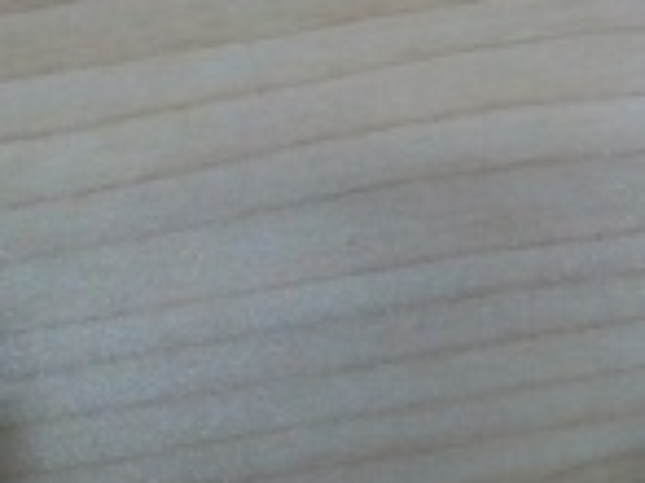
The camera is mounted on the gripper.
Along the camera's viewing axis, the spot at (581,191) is 11.3 cm out.
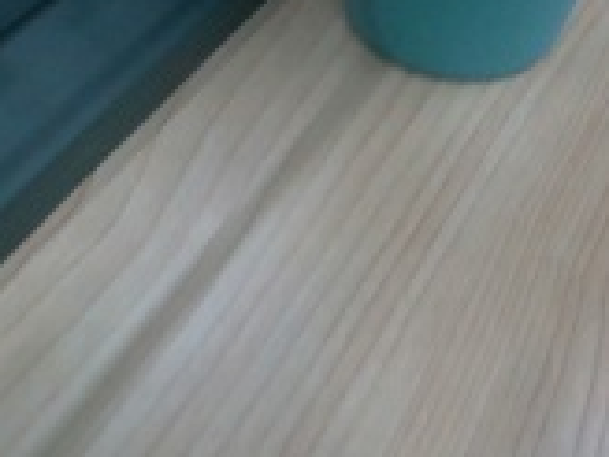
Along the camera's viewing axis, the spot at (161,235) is 17.7 cm out.
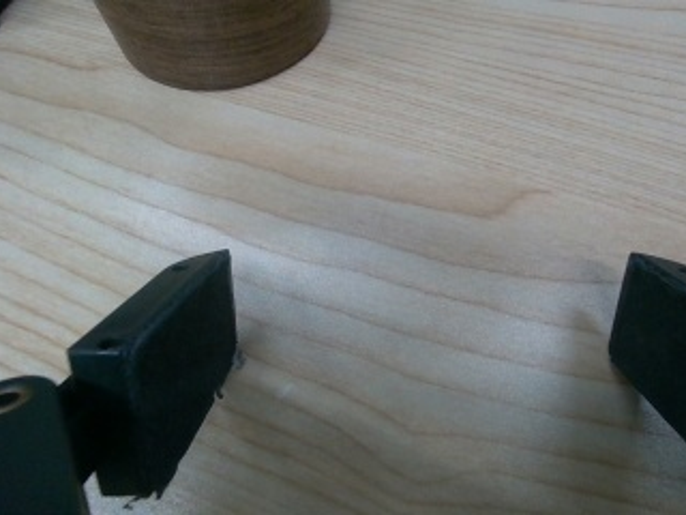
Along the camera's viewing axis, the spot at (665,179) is 11.4 cm out.
